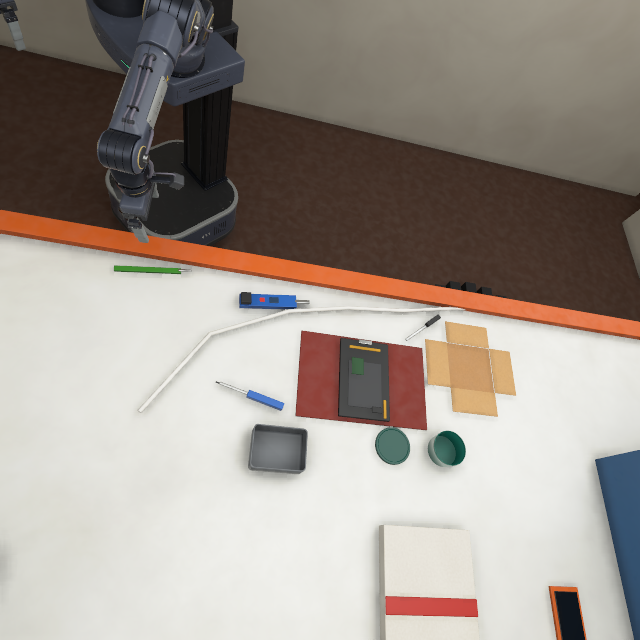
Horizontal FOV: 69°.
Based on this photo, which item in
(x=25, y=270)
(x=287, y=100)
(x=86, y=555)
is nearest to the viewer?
(x=86, y=555)

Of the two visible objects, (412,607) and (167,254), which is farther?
(167,254)

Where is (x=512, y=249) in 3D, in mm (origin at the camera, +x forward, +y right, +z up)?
(2745, 1147, 420)

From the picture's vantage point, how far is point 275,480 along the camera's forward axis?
3.571ft

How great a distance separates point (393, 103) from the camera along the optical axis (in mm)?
2687

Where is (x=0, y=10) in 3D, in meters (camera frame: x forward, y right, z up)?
(1.046, -0.725, 0.703)

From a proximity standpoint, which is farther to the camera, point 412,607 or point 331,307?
point 331,307

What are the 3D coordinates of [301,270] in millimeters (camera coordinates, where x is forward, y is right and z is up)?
(1334, -54, 143)

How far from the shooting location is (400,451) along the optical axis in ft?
3.892

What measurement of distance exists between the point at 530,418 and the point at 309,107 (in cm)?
219.4

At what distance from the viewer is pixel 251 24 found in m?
2.319

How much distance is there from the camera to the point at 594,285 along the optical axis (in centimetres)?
278.2

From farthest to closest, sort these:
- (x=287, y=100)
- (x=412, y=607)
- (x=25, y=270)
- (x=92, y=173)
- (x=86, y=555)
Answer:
1. (x=287, y=100)
2. (x=92, y=173)
3. (x=25, y=270)
4. (x=412, y=607)
5. (x=86, y=555)

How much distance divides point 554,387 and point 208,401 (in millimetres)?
1022

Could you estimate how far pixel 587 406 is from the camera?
4.590 ft

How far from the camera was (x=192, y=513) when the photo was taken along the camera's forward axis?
1016mm

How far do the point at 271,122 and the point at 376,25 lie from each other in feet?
2.520

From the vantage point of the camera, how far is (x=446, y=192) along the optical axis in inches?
111.00

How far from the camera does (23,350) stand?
3.535 ft

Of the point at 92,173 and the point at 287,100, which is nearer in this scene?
the point at 92,173

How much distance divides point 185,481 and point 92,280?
0.567m

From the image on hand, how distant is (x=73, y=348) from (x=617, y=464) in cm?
144.2

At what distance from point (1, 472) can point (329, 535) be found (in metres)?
0.718
